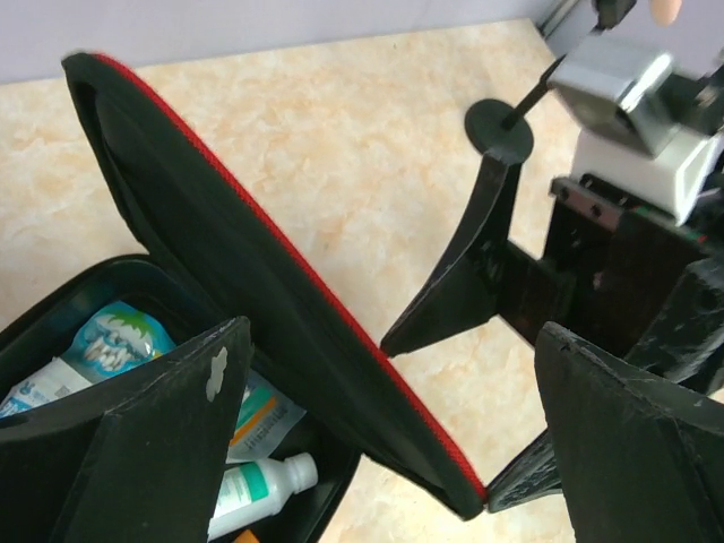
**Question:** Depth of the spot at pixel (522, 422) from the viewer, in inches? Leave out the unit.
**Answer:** 21

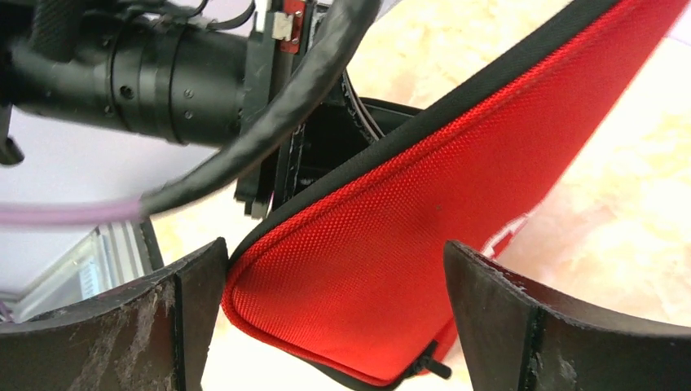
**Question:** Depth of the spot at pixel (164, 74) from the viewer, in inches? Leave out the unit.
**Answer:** 6

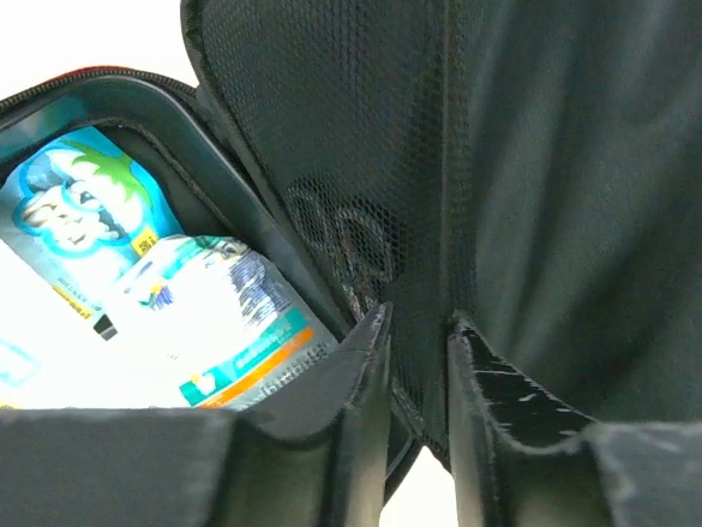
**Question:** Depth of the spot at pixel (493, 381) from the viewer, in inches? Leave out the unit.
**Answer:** 4

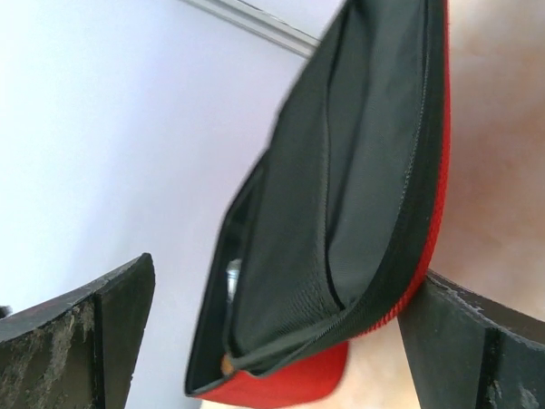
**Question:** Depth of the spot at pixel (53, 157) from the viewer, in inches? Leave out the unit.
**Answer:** 25

